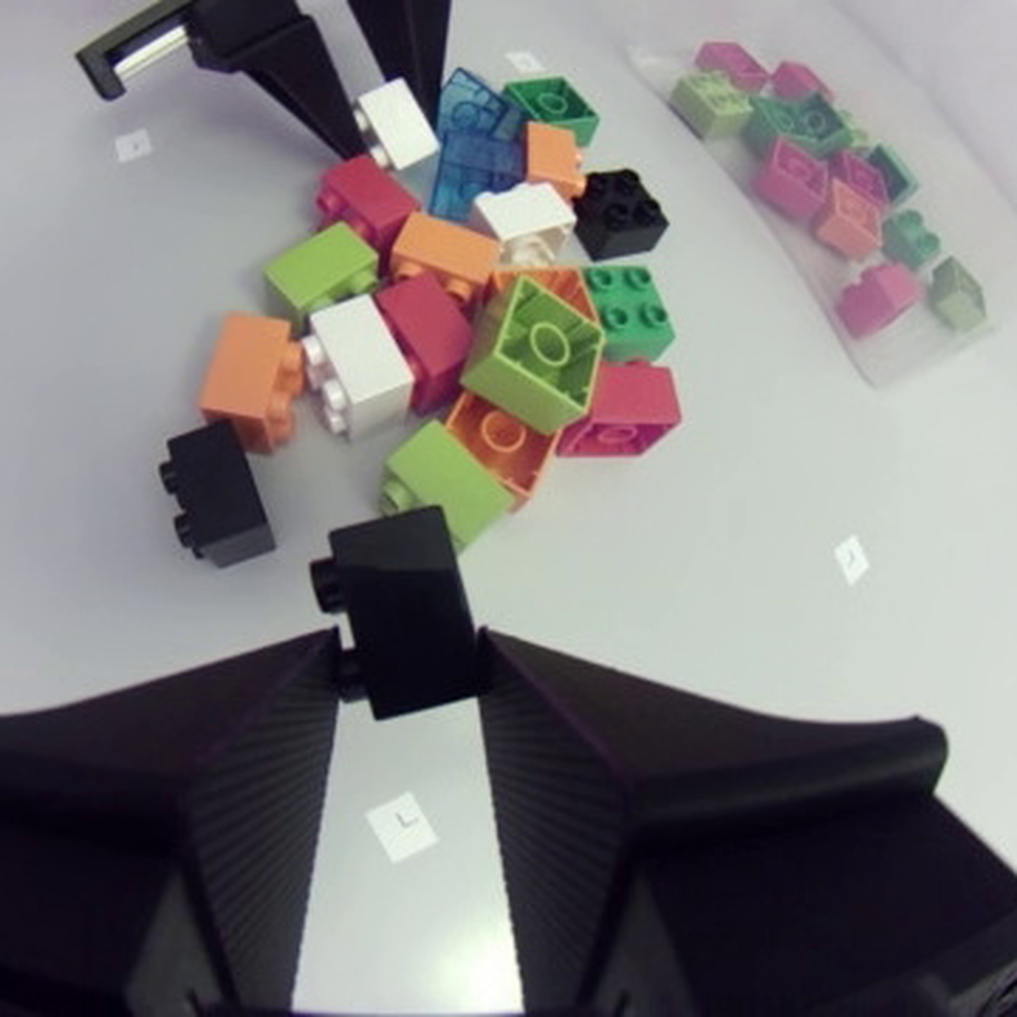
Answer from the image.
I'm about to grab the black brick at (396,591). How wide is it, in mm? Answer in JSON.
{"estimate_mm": 18}
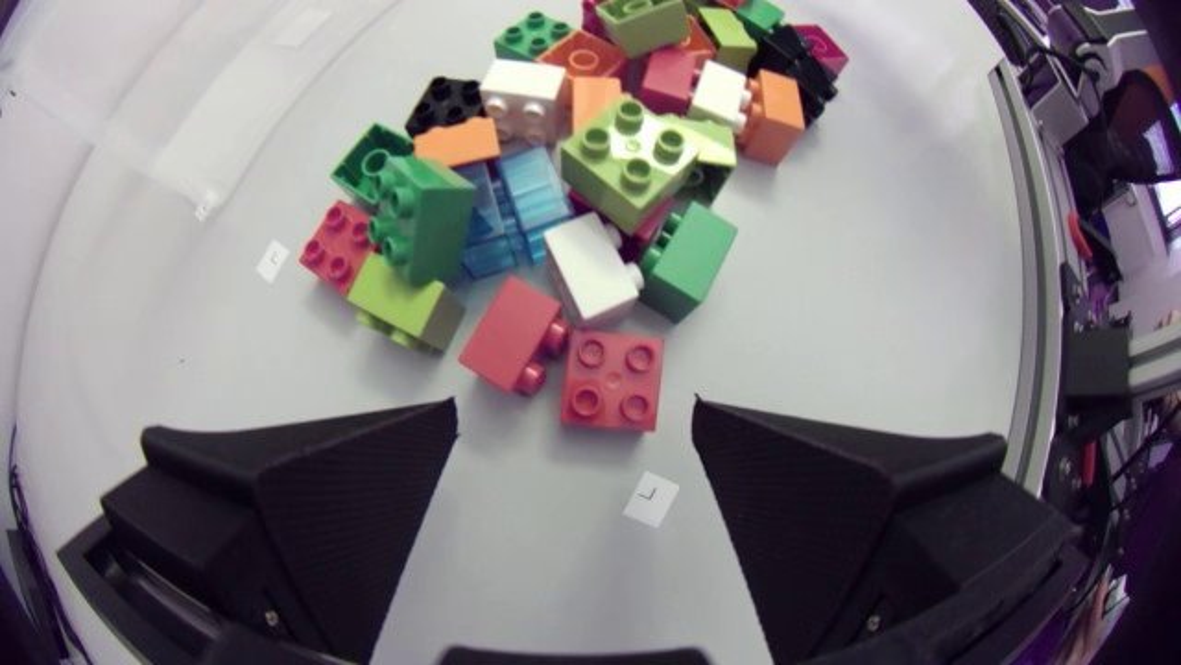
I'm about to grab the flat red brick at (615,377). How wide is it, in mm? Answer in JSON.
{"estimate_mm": 31}
